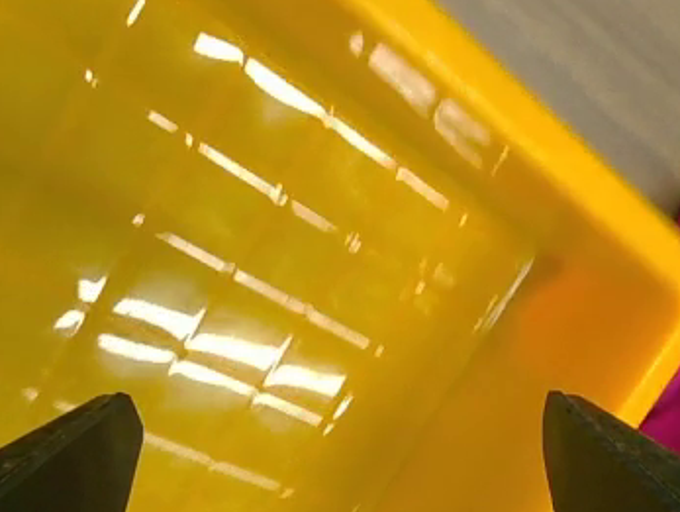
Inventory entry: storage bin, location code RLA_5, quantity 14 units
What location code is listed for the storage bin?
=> RLA_5
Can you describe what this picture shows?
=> A close view into a shiny yellow tray with bright reflections on its bottom, with two dark gripper tips at the lower corners.
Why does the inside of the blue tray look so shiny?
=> The tray is yellow, not blue; it's reflecting light.
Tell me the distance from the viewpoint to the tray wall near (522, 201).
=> It's roughly 20.4 cm from the lens.
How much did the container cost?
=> The photo can't show what the container cost.
